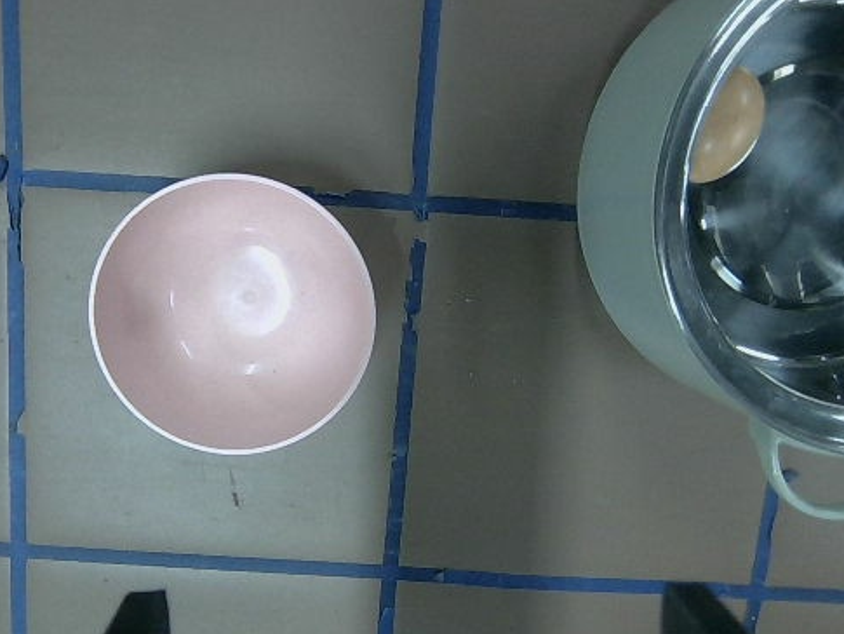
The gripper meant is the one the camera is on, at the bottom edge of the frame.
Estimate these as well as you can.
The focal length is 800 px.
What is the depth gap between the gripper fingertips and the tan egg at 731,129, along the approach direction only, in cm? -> 25.1 centimeters
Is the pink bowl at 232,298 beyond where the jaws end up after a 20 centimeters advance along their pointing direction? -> yep
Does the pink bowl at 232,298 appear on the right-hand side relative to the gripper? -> nope
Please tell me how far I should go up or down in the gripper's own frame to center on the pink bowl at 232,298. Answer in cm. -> 3.6 centimeters up
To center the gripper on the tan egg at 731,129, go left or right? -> right
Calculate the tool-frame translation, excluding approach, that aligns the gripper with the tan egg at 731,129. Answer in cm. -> 17.7 centimeters right, then 12.6 centimeters up
